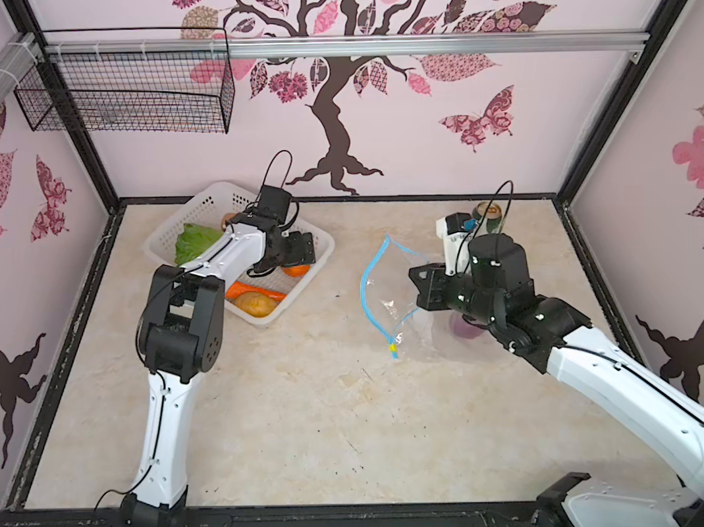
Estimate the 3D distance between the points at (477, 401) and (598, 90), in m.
0.736
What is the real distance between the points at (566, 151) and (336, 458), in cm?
92.5
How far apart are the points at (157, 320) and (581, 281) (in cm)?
92.7
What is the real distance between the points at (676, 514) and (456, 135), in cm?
86.2
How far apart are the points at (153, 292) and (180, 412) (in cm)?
16.2
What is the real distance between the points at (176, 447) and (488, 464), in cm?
53.6
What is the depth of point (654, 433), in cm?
46.3
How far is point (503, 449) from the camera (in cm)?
85.0
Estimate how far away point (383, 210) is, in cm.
121.8
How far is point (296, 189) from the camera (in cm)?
126.0
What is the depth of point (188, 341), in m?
0.609
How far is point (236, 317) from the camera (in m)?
0.909
